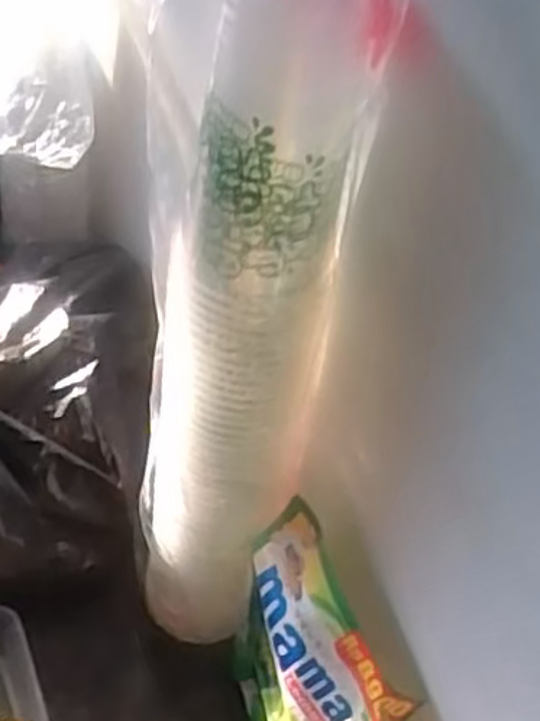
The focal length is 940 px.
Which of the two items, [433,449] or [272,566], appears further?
[272,566]

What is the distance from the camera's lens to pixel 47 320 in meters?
0.769

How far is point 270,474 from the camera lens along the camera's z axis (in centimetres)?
57.5

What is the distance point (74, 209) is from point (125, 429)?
300 millimetres

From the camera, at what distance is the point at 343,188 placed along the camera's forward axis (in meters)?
0.463

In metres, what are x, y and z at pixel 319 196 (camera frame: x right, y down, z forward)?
(0.023, -0.078, 0.450)

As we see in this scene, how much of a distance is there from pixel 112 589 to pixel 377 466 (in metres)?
0.315

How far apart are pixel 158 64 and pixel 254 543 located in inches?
12.57

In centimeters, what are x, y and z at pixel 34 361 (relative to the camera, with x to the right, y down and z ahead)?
(-19.1, 0.1, 74.9)

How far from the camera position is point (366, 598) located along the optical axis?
21.93 inches

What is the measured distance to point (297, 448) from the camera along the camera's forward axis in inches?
22.20

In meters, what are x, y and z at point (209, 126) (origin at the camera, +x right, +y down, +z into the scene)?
(-0.029, -0.112, 0.455)

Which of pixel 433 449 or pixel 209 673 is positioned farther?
pixel 209 673

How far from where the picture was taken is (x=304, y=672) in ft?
1.890

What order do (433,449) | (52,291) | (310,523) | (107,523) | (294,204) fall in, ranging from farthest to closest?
(52,291), (107,523), (310,523), (433,449), (294,204)

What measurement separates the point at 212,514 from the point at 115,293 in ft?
0.880

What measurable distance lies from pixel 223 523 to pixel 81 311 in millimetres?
261

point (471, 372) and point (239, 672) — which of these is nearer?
point (471, 372)

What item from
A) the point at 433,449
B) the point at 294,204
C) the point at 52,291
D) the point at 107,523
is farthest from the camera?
the point at 52,291

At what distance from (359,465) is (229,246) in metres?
0.159

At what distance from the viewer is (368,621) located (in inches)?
21.92

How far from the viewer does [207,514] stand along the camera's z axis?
620mm

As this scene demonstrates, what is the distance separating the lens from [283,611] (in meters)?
0.593
